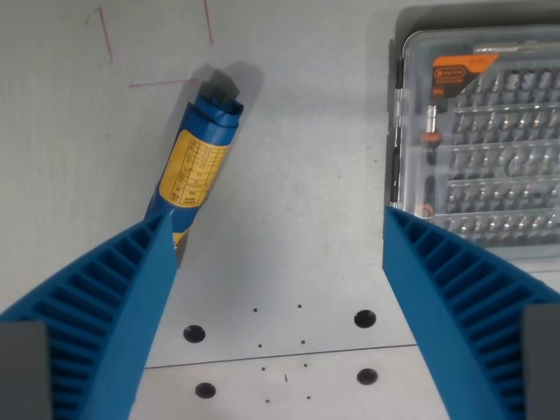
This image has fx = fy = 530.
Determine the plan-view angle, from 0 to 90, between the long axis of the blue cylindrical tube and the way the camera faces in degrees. 27 degrees.
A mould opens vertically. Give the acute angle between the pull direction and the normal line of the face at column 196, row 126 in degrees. 37 degrees.
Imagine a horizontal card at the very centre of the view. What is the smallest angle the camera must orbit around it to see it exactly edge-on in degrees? 64 degrees.
